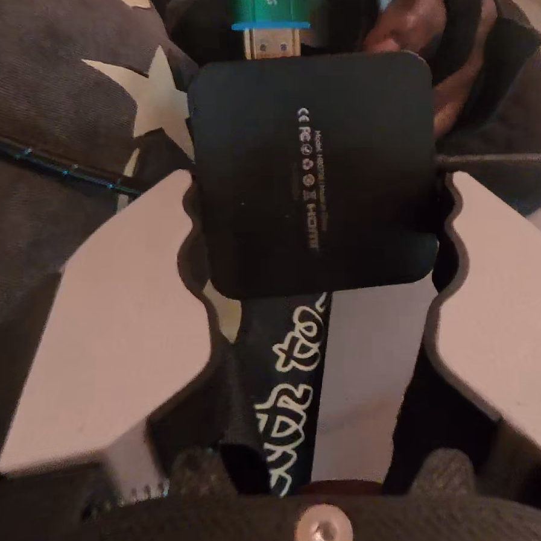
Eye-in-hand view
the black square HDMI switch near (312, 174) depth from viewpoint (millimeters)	119
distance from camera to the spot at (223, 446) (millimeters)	202
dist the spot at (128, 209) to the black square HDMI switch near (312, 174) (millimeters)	43
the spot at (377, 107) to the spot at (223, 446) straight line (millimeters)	145
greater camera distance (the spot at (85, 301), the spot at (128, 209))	spot at (128, 209)
